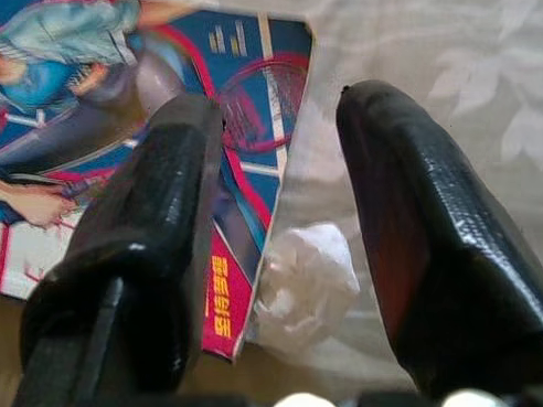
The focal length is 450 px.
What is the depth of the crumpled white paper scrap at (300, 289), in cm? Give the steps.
Real span ≈ 3.6 cm
Endpoints: (259, 280), (355, 303)
Apparent span = √((355 - 259)² + (303 - 280)²) = 99 px
Distance = focal length · real span / apparent span = 450 · 3.6 / 99 = 16.4 cm
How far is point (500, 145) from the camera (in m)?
0.200
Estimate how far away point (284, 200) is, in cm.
17.9
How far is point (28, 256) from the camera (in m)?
0.171
